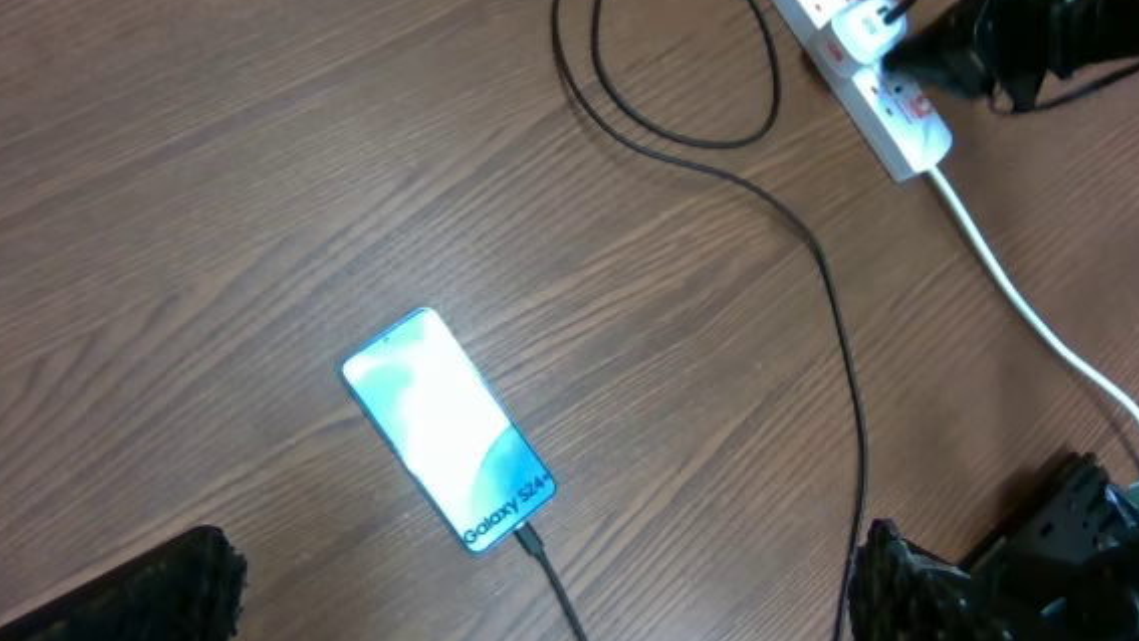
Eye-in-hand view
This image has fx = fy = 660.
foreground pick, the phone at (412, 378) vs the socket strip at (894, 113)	The phone.
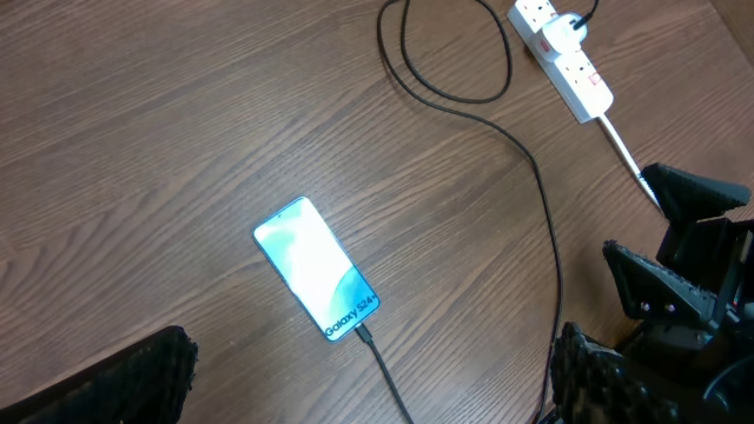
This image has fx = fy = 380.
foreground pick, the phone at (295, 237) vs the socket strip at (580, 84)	The phone.
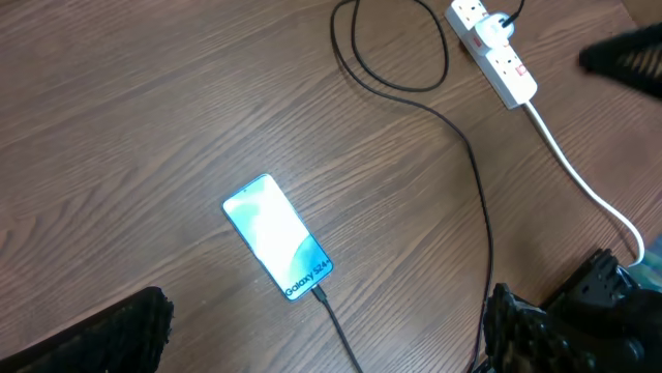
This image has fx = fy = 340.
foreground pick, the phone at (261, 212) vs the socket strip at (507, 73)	The phone.
